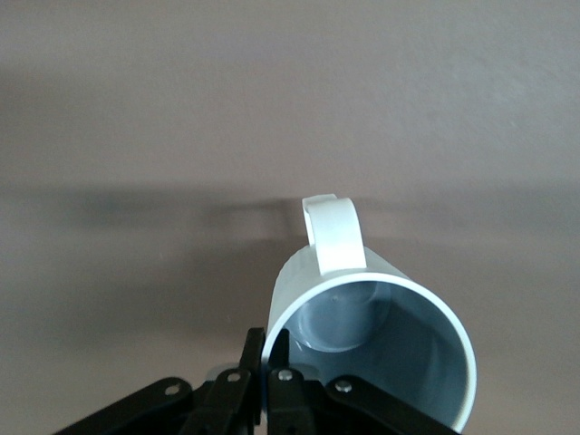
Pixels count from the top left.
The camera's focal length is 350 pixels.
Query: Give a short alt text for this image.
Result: Black gripper at a white mug's rim
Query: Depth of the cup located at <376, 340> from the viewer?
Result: Approx. 205 millimeters.
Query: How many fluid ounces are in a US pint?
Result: 16 US fluid ounces
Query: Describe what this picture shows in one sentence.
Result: A white mug is tipped so its open top faces the camera, with a black gripper at its rim and a plain greyish surface behind it.
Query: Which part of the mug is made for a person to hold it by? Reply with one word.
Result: Handle
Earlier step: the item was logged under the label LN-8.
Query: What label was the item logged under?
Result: The item was logged under the label LN-8.
